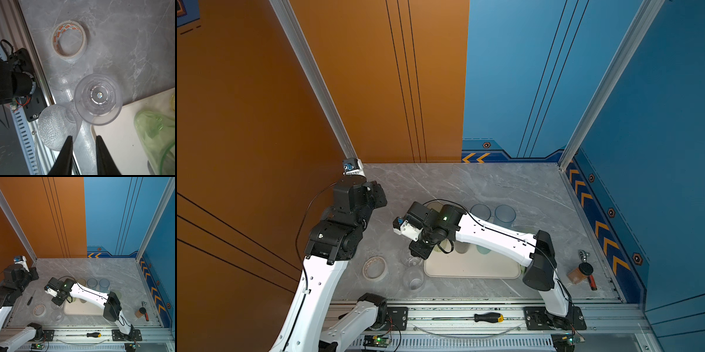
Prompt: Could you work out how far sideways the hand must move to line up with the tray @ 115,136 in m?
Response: For the tray @ 115,136: 0.08 m right.

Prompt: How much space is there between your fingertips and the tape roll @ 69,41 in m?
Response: I estimate 0.24 m.

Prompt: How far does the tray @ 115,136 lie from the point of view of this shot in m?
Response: Depth: 0.24 m.

